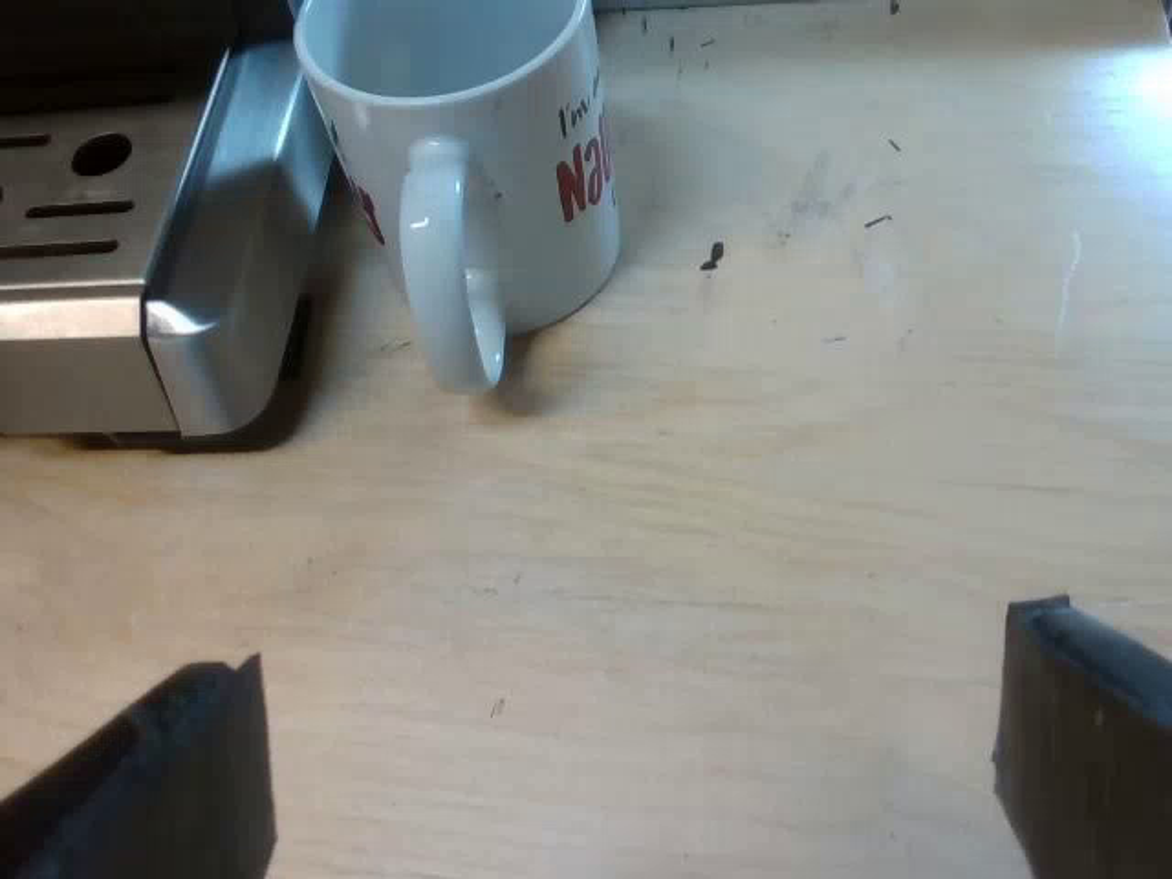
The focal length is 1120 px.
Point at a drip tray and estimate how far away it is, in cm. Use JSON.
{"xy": [160, 211], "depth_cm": 32.8}
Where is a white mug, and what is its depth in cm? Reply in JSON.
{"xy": [462, 108], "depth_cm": 28.6}
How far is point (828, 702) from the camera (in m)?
0.284
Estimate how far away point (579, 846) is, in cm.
27.0
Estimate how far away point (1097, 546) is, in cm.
29.9
